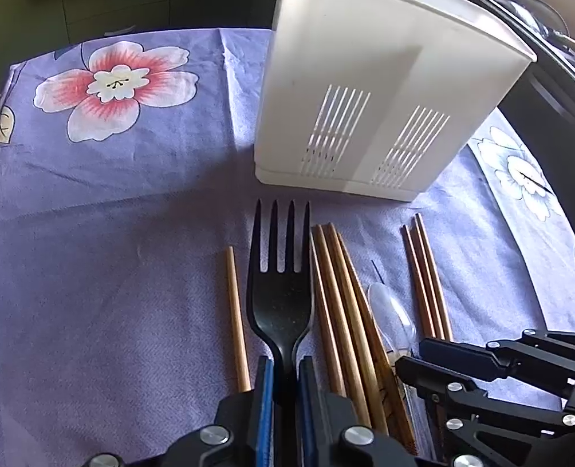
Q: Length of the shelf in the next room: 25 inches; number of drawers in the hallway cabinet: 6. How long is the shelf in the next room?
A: The shelf in the next room is 25 inches long.
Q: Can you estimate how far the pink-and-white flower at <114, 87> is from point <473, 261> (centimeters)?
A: 35.5
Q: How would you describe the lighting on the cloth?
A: Uneven, with bright and shaded areas
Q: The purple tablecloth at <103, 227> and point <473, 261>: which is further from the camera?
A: point <473, 261>
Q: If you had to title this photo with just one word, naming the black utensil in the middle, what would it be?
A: Fork
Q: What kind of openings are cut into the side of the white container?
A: Groups of narrow parallel slots
